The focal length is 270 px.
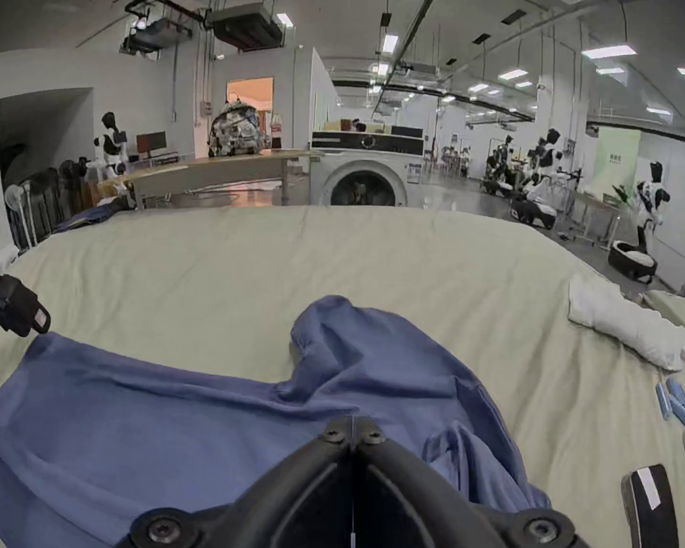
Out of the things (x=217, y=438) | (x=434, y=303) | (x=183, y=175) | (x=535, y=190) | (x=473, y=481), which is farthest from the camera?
(x=535, y=190)

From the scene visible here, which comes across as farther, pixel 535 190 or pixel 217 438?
pixel 535 190

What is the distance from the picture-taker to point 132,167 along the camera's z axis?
13.307ft

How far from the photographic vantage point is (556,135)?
289.8 centimetres

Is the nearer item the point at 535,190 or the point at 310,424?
the point at 310,424

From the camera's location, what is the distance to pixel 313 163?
1.352m

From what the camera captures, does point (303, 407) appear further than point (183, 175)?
No

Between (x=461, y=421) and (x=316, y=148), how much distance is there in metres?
1.372

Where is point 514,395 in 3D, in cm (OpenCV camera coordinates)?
(18.8, 12.9, 23.7)

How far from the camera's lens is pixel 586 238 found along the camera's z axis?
325.9cm

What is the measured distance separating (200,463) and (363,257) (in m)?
0.435

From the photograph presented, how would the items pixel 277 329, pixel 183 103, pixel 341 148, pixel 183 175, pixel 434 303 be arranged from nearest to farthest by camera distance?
pixel 277 329, pixel 434 303, pixel 183 175, pixel 341 148, pixel 183 103

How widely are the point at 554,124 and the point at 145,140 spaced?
8.465 metres

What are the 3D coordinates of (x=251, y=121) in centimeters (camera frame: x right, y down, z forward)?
(-43.6, -74.0, 114.9)

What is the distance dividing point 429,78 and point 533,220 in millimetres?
5370

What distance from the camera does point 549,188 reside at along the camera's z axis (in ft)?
11.115

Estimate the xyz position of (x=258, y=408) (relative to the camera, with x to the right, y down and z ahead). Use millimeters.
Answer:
(-80, 124, 227)

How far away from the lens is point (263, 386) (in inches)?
9.96

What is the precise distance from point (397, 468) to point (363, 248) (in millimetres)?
513

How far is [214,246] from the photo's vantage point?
1.853ft

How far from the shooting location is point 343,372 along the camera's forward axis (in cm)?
24.7

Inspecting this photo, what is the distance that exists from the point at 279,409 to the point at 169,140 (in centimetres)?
674.2

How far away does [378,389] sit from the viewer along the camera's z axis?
0.240 metres
